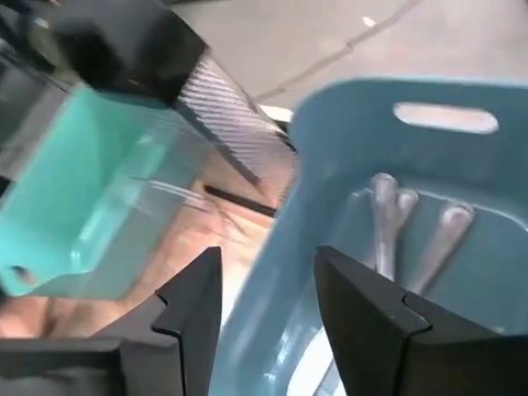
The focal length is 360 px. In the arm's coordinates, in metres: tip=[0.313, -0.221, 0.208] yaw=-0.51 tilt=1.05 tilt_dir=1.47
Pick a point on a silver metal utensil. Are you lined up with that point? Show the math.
Silver metal utensil: at (457, 215)
Where the gripper would land if it went straight down: (417, 351)
Offset right in the image ≈ 0.052 m
Offset up in the image ≈ 0.090 m
Image right, in the arm's axes = (cos(yaw), sin(yaw)) = (cos(-0.51), sin(-0.51)) = (0.873, -0.488)
Image up, in the arm's axes = (-sin(yaw), cos(yaw)) = (0.488, 0.873)
Move = offset right * image right + offset up * image up = 0.052 * (0.873, -0.488) + 0.090 * (0.488, 0.873) = (0.089, 0.053) m
Target = tip + move = (0.313, -0.221) + (0.089, 0.053) = (0.402, -0.168) m
Distance to move = sqrt(0.089^2 + 0.053^2) = 0.104 m
Lined up (within 0.02 m)? 0.104 >= 0.02, so no
